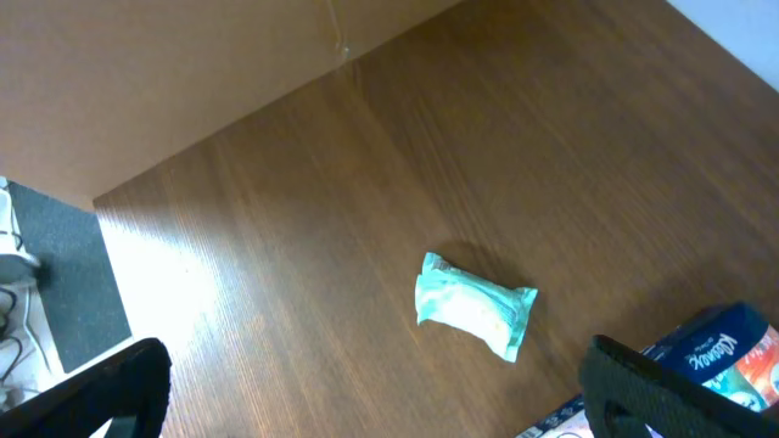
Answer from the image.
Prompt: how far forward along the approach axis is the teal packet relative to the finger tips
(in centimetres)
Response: Roughly 24.4cm.

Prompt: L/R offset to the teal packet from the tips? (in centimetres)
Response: 7.3cm right.

